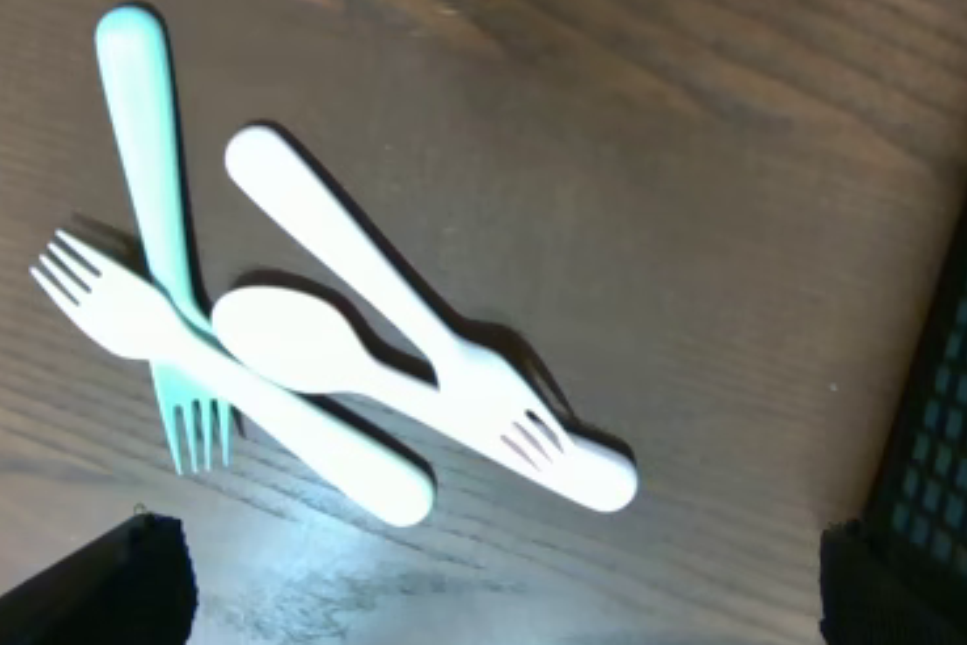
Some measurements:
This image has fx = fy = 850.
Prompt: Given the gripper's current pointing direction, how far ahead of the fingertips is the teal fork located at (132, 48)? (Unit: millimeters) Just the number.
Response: 219

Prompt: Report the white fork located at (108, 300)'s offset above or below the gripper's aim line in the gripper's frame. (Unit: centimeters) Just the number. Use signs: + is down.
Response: 6.5

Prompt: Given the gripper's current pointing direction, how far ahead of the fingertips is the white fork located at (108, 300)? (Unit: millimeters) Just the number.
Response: 179

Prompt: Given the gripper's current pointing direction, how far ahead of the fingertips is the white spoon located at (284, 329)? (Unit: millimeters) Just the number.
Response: 182

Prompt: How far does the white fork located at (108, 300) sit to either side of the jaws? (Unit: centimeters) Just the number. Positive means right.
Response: -13.0

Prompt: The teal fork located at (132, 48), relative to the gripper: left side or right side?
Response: left

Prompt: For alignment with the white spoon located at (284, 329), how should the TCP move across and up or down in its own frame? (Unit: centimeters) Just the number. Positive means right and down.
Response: -7.3, 7.8

